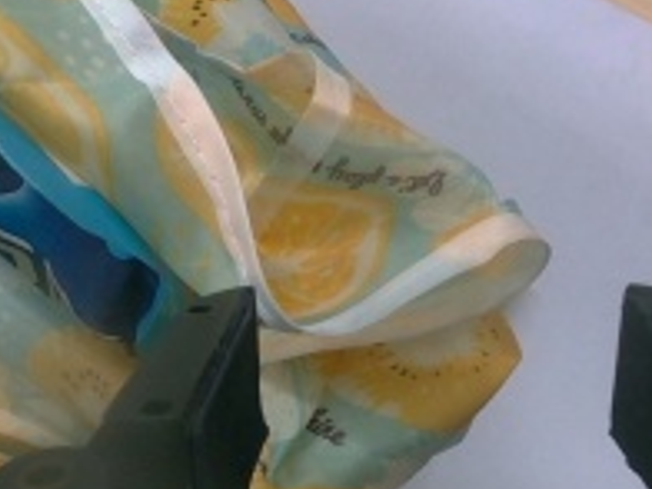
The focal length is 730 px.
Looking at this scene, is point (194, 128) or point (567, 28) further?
point (567, 28)

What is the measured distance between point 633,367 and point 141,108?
0.399 ft

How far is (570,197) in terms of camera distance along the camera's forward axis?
0.361 m

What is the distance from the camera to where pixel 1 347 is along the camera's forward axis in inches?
7.99

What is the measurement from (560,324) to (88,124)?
242 millimetres

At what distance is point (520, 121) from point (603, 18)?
84 mm

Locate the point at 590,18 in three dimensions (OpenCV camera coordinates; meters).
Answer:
(0.149, -0.126, 0.404)

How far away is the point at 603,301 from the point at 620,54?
0.145 m

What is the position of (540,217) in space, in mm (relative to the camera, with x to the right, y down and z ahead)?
(108, -13, 359)

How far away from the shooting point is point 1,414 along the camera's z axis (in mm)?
204

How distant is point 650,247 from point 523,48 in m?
0.132

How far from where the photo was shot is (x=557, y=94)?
0.386m

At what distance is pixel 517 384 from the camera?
324mm

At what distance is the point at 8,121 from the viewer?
17.9 cm

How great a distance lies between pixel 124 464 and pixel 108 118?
0.379 feet

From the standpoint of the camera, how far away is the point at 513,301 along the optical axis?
34.2cm

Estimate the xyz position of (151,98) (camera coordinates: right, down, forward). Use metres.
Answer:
(-0.039, -0.033, 0.168)

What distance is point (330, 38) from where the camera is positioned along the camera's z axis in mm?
416

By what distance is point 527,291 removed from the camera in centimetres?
34.4
